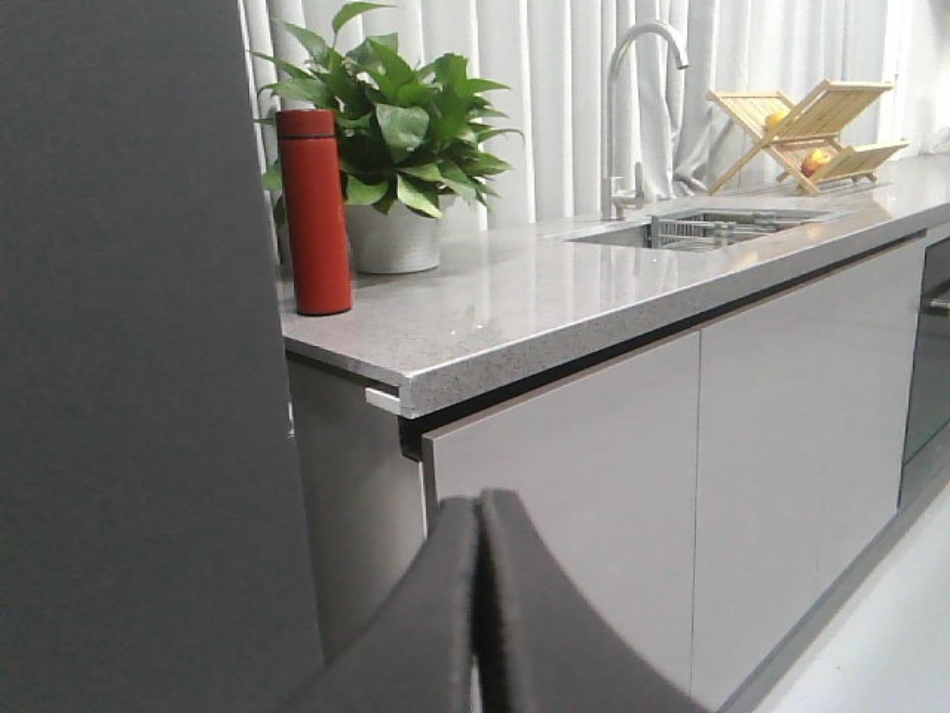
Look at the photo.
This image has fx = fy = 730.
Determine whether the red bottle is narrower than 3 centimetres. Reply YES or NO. NO.
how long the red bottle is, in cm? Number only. 24.1
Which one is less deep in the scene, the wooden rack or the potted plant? potted plant
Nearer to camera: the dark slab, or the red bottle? dark slab
